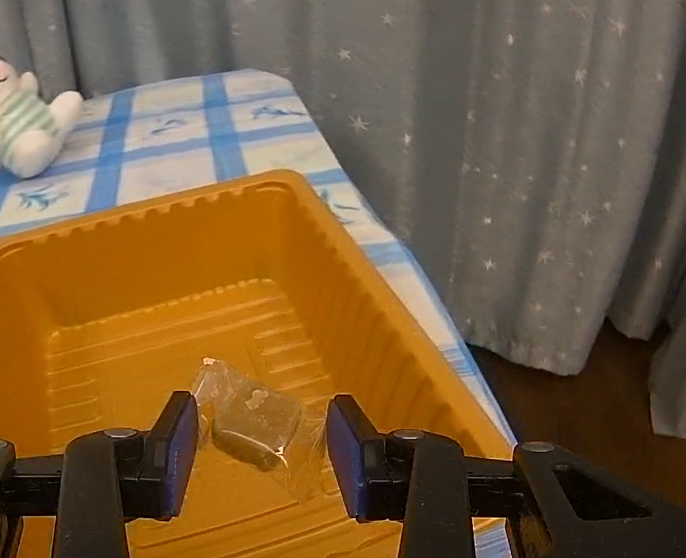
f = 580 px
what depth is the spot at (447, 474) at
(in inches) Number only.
3.4
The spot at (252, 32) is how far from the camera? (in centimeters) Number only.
77.4
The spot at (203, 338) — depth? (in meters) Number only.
0.351
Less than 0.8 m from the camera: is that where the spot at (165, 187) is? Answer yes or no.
Yes.
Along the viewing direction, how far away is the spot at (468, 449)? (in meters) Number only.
0.216
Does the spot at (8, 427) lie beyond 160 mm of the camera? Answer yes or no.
Yes.
